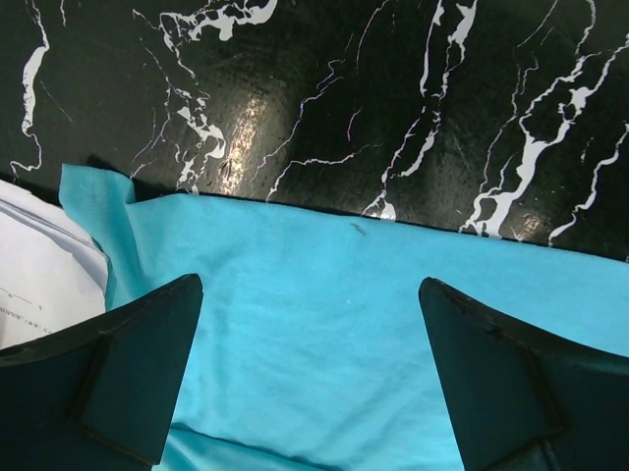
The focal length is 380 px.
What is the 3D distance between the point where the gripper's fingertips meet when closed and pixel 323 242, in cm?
7.0

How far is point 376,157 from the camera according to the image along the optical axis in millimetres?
197

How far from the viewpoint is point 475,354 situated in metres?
0.104

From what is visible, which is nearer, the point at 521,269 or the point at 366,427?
the point at 521,269

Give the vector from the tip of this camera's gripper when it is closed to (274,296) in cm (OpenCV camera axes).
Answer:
(-2.3, 1.6, 8.3)

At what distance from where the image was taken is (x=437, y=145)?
19.2 cm

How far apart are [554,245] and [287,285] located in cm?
15.1

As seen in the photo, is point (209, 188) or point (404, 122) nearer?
point (404, 122)

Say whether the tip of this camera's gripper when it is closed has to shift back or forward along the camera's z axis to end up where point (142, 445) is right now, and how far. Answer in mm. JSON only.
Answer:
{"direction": "back", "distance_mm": 50}

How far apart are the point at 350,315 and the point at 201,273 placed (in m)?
0.093

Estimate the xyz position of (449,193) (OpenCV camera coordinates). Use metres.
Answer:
(0.070, -0.024, 0.201)

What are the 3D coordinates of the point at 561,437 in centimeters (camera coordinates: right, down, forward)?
(4.4, 3.6, 6.9)

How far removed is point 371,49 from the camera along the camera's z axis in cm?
17.8

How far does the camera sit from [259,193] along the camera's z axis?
0.210m

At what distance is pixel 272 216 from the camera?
0.213 meters

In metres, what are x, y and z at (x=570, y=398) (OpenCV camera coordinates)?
(0.044, 0.028, 0.066)

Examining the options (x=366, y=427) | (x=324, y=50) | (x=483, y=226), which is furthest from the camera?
(x=366, y=427)

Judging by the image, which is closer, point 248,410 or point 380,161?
point 380,161

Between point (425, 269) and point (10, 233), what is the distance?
0.242 meters

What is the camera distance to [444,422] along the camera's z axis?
26.0cm

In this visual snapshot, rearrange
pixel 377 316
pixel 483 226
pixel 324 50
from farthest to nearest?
pixel 377 316, pixel 483 226, pixel 324 50

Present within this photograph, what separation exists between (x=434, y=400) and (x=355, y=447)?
70 millimetres

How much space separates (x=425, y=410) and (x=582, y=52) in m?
0.223

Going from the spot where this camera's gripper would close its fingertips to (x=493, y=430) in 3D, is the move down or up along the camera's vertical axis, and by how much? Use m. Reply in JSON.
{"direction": "down", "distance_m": 0.028}

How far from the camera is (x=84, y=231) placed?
216 mm

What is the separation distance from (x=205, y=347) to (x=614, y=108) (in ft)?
0.856

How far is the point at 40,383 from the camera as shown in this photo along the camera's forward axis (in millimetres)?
62
